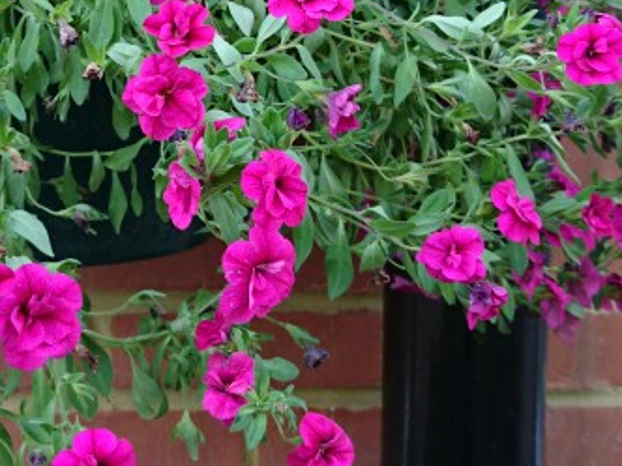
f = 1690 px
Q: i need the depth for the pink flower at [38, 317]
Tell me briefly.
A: Measured from the camera, the pink flower at [38, 317] is 53.8 centimeters away.
